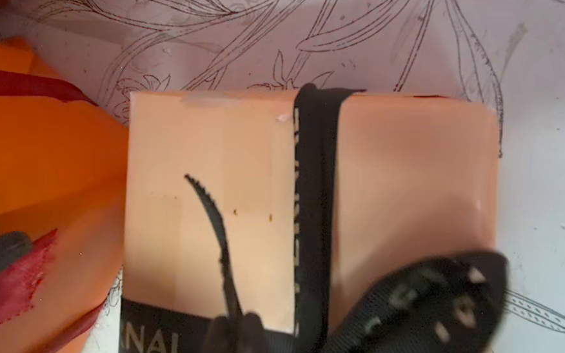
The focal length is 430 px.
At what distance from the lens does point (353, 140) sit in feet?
0.455

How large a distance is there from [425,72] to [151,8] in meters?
0.145

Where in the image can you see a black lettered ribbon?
[395, 344]

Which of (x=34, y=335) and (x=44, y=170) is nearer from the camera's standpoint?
(x=44, y=170)

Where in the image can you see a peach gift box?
(416, 184)

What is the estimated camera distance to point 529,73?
185mm

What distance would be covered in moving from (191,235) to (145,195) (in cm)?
2.3

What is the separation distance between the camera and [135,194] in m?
0.165

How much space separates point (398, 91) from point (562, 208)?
0.075 m

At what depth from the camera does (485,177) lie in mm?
131

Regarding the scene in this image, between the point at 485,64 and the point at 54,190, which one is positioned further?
the point at 485,64

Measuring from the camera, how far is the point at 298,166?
145mm

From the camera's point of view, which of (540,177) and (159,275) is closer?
(159,275)

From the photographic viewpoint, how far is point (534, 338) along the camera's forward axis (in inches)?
7.99

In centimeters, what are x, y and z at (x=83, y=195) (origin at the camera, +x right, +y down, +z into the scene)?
(-8.0, 0.7, 17.0)

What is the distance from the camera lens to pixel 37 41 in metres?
0.245

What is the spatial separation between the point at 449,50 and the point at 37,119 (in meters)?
0.183

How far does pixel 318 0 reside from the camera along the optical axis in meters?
0.201

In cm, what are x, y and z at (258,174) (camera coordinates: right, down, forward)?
(-0.9, -0.2, 15.0)
